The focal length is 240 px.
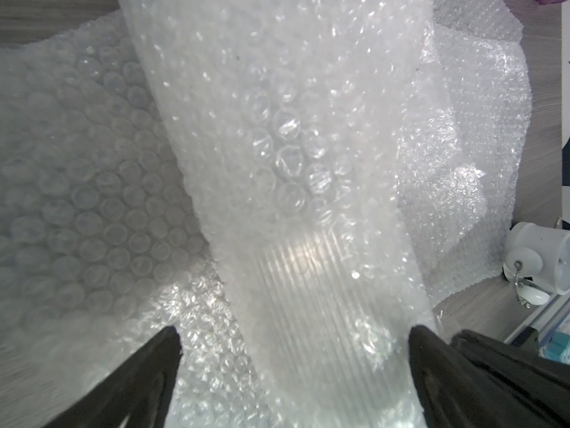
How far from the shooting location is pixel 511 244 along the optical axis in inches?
11.84

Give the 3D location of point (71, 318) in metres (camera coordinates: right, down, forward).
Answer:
(-0.103, 0.047, 0.119)

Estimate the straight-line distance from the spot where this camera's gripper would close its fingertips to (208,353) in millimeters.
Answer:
78

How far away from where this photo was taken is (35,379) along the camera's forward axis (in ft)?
0.378

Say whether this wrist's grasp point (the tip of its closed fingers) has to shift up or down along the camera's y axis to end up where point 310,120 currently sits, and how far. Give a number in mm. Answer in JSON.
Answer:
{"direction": "up", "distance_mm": 76}

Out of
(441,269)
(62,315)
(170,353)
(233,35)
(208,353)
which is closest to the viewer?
(233,35)

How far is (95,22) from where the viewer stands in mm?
108

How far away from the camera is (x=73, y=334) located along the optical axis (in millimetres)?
120

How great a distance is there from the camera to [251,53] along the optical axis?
70 mm

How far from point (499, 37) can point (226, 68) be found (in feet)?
1.196

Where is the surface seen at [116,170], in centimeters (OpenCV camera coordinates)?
(-8.3, -2.0, 11.9)

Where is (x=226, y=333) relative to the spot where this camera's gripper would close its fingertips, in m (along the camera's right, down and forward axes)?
(-0.039, 0.023, 0.057)

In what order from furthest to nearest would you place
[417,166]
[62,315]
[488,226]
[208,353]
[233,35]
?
[488,226]
[417,166]
[208,353]
[62,315]
[233,35]

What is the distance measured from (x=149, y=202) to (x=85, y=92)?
5.4 cm

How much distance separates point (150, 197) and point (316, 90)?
100 mm

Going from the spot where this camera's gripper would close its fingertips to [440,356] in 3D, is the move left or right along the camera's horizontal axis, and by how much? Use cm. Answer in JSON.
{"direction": "right", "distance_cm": 4.8}

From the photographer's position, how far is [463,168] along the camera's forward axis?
8.13 inches

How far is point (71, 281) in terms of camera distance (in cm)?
11.7

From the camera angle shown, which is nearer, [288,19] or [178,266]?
[288,19]

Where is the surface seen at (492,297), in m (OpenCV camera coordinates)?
(0.271, 0.102, 0.309)

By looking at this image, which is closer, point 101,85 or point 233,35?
point 233,35

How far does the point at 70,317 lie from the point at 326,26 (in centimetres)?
16.1

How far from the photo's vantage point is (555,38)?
0.351 m

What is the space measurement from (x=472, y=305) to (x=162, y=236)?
0.344m

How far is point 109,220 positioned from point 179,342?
68 millimetres

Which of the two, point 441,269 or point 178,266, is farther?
point 441,269

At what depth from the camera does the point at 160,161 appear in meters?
0.128
